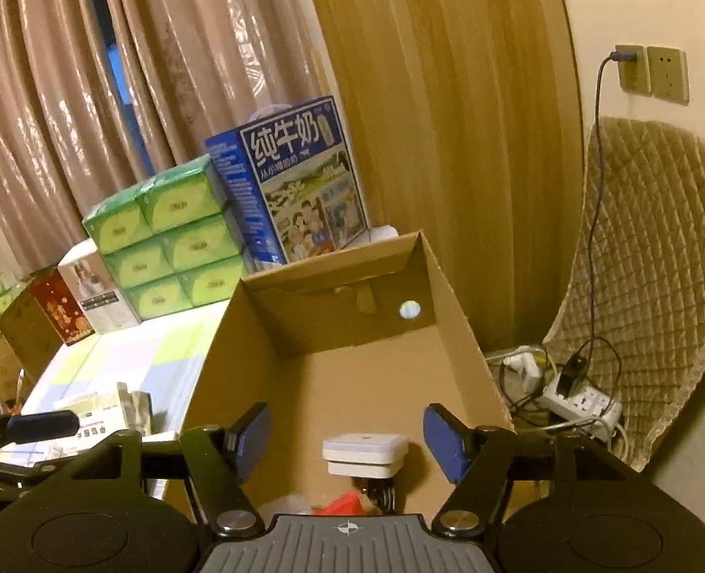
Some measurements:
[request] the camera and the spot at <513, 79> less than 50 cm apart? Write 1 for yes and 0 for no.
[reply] 0
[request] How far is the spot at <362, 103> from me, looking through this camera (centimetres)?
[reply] 63.8
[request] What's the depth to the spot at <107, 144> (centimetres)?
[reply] 130.8
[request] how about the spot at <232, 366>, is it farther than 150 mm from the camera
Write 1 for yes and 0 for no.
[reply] 1
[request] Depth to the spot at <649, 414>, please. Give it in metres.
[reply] 0.483
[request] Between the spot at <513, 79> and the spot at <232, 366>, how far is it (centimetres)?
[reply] 70.6
